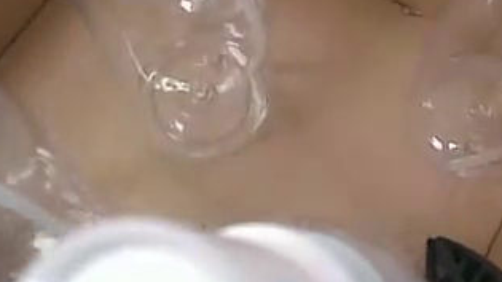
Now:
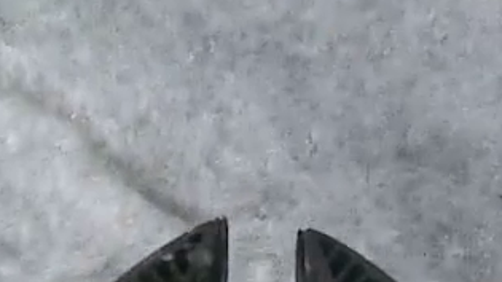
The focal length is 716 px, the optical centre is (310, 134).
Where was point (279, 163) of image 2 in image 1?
out of view
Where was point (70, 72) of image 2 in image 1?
out of view
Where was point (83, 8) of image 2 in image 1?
out of view
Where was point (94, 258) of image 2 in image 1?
out of view
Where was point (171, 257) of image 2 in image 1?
on the gripper
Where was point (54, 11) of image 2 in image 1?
out of view
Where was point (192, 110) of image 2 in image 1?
out of view
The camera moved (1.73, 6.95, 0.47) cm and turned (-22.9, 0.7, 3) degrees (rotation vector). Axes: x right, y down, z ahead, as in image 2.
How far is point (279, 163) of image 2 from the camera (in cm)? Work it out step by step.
Same point in image 1: out of view, so can't triangulate
Estimated depth: about 19.2 cm
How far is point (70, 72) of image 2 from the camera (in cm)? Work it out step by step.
Same point in image 1: out of view, so can't triangulate
Estimated depth: about 19.0 cm
